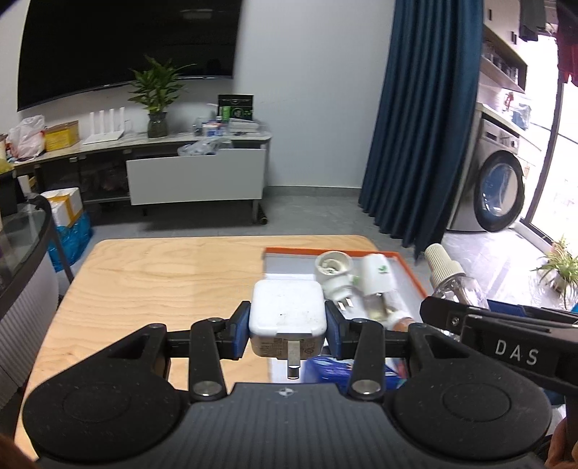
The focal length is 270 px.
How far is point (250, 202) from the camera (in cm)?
155.7
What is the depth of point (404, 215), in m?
1.32
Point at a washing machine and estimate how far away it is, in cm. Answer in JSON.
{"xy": [490, 197], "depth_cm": 131.8}
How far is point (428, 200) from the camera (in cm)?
118.1
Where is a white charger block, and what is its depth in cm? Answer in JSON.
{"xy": [288, 310], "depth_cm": 13.0}
